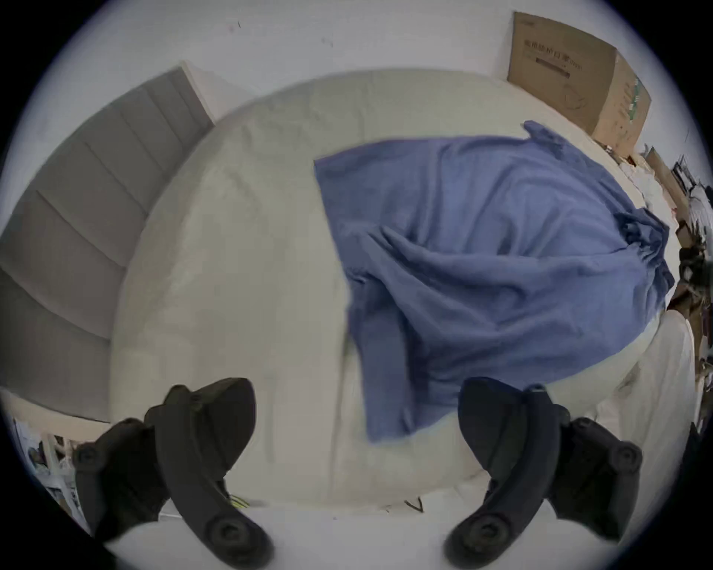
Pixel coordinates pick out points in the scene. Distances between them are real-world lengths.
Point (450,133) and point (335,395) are 366mm apart.
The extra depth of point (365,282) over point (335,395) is 27mm.
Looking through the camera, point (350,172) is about 233mm away.
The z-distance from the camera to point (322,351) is 159mm.
